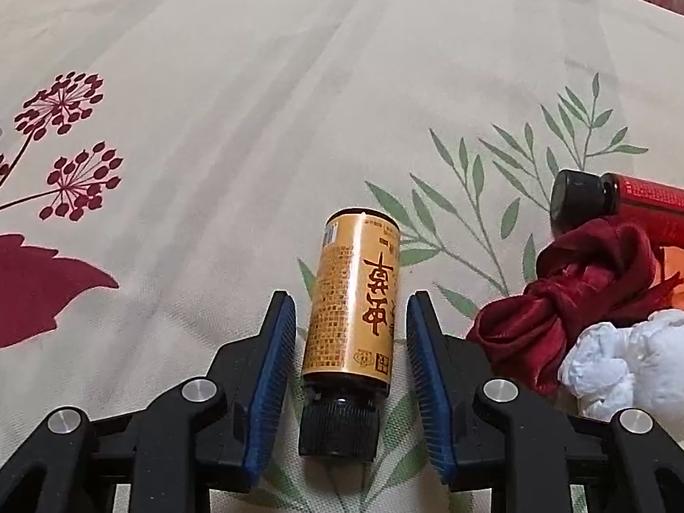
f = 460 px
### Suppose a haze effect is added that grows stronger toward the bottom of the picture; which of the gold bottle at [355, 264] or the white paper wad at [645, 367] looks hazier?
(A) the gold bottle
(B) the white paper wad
(B) the white paper wad

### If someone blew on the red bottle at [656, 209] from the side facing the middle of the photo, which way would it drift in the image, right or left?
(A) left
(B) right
(B) right

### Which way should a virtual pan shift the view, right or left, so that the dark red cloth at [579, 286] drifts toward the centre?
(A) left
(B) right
(B) right

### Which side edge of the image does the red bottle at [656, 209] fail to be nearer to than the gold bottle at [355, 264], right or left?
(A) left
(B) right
(A) left

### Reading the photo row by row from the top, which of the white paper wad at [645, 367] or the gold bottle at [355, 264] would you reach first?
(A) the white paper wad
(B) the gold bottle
(B) the gold bottle

